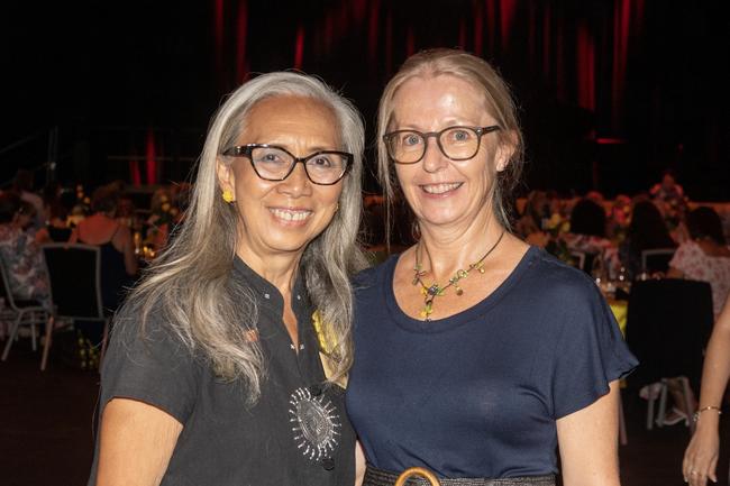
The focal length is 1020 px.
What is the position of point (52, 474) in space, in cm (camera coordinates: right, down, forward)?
(-158, 117, 517)

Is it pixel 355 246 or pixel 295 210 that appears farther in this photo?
pixel 355 246

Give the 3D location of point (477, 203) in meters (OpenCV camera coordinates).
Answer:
(0.24, -0.08, 2.15)

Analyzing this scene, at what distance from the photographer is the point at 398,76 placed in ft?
7.17

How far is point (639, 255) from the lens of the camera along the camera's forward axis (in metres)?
8.01

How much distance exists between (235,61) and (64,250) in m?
14.5

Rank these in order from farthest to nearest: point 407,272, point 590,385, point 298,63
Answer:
point 298,63
point 407,272
point 590,385

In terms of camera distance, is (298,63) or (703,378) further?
(298,63)

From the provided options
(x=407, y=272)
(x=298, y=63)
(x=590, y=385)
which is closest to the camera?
(x=590, y=385)

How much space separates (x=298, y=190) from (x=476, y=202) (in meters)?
0.38

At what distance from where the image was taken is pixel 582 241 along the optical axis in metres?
8.52

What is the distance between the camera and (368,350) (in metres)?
2.17

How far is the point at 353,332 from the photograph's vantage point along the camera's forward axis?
2.23 meters

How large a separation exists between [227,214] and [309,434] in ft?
1.58

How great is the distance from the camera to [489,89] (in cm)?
213

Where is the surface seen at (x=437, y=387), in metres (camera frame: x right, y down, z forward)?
(0.14, 0.28, 2.00)

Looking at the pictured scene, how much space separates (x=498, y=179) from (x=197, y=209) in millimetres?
679

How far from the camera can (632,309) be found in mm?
6008

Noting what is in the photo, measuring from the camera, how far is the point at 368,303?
2.29 metres

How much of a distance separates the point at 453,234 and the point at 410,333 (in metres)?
0.25

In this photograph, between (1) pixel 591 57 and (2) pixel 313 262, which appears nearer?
(2) pixel 313 262

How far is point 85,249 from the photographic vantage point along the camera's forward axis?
24.3 feet

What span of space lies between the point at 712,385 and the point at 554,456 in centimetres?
89
